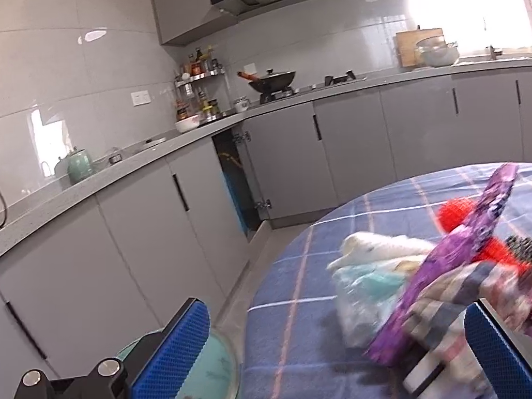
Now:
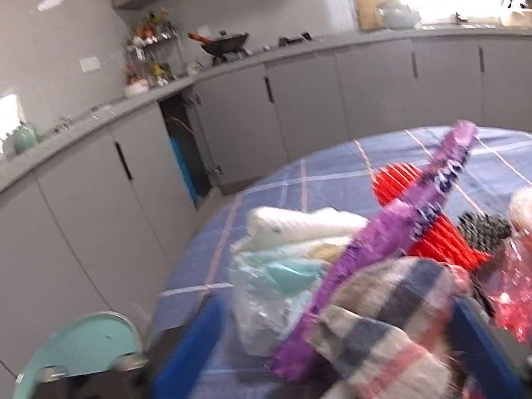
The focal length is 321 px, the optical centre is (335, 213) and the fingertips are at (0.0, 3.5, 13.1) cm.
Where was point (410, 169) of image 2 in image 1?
[467, 202]
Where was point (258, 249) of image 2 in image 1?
[355, 264]
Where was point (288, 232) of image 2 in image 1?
[379, 251]
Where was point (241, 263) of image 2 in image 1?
[341, 275]
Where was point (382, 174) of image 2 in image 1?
[443, 206]
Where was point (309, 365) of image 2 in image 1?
[399, 350]
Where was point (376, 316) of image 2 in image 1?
[453, 301]
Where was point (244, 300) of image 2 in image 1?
[344, 303]
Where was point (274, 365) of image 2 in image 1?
[371, 351]
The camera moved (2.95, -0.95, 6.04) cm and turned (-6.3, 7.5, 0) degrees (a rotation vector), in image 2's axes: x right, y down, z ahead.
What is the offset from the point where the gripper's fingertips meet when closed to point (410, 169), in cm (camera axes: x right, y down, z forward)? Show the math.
Match in image 1: (467, 202)
Lens distortion: too large to triangulate
Depth by eye ≈ 23.7 cm
Right of the camera ≈ 5.7 cm
Down from the camera ≈ -3.3 cm
From the fingertips = (right, down, depth) - fingertips = (5.7, -3.3, 23.7) - (0.0, 3.5, 13.1) = (5.7, -6.8, 10.6) cm
Would closing now pinch that exact spot? no
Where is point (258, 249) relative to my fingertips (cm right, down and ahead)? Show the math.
Match in image 1: (355, 264)
Lens distortion: small
With the camera's turn undone = (355, 264) rotated by (6.3, -7.5, 0) degrees = (313, 228)
Disparity in x = 313 - 258 = 55 px
Pixels from centre = 313 - 335 = -22 px
Depth = (focal length × move right - pixels from centre × move ahead) / disparity = (321 × 2.95 - (-22) × 6.04) / 55 = (946.95 - (-132.88)) / 55 = 1079.83 / 55 = 19.6 cm
Right of the camera = (x - centre x) × depth / focal length = (258 - 335) × 19.6 / 321 = -4.7 cm
Down from the camera = (y - centre y) × depth / focal length = (249 - 213) × 19.6 / 321 = 2.2 cm
From the fingertips = (right, down, depth) - fingertips = (-4.7, 2.2, 19.6) - (0.0, 3.5, 13.1) = (-4.7, -1.3, 6.5) cm
Would closing now pinch that exact spot? no
